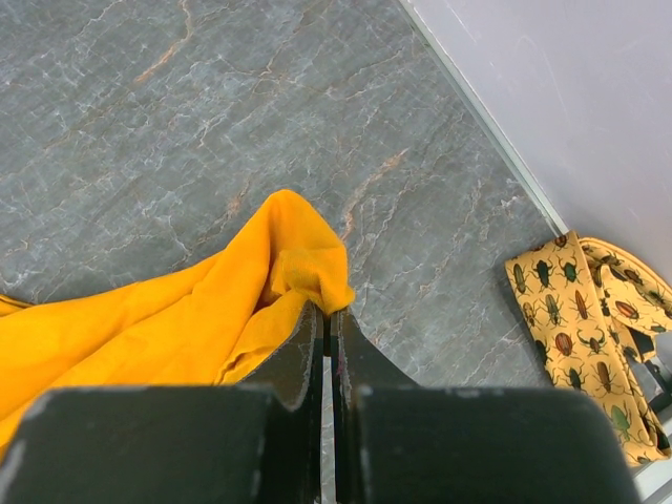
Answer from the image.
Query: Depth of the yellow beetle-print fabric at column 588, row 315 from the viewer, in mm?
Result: about 348 mm
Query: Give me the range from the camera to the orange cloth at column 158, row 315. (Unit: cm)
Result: about 32.5 cm
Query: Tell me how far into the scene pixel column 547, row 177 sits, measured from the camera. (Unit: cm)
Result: about 43.7 cm
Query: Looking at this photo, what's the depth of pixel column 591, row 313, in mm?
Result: about 346 mm
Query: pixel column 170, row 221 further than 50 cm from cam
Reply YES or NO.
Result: NO
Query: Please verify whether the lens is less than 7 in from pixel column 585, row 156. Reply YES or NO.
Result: NO
